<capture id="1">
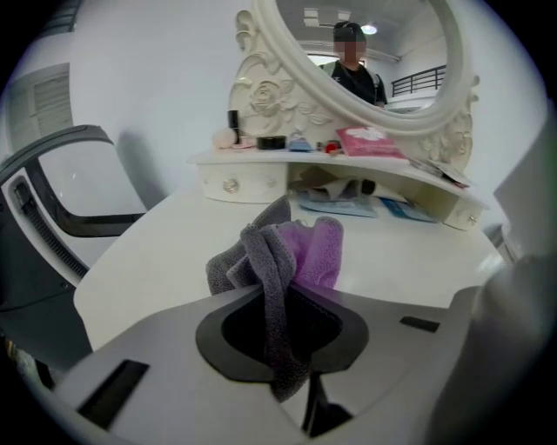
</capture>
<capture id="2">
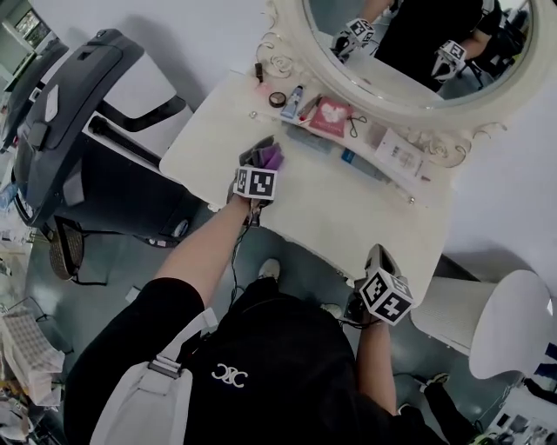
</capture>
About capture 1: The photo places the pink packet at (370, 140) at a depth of 159 mm.
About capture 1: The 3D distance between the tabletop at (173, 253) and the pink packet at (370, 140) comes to 332 mm.
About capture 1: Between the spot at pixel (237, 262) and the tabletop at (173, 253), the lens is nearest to the spot at pixel (237, 262).
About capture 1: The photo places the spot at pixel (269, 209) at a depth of 146 mm.
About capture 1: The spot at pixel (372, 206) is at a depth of 227 mm.
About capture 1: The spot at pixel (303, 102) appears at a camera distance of 207 mm.
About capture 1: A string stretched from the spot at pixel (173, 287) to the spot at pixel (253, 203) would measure 177 mm.
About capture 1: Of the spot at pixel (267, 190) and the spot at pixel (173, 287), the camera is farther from the spot at pixel (267, 190).
